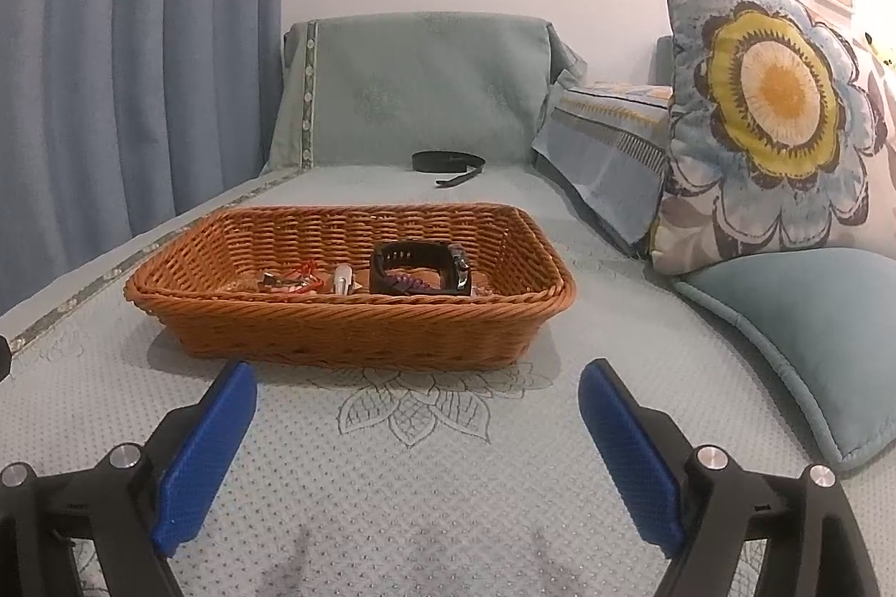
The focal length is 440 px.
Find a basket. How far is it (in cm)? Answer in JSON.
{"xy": [352, 320], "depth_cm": 23.2}
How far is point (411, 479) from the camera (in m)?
0.19
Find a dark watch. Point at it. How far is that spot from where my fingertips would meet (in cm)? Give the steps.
Where the fingertips would meet: pixel (424, 371), depth ≈ 12.9 cm
Dark watch: pixel (444, 258), depth ≈ 29.8 cm
Ahead = object depth − fingertip depth = 29.8 − 12.9 = 16.9 cm
Right of the fingertips ≈ 1.5 cm
Down from the fingertips ≈ -3.1 cm
Distance = √(ahead² + right² + down²) = √(16.9² + 1.5² + (-3.1)²) = 17.2 cm
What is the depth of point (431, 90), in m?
1.17
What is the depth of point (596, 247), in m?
0.53
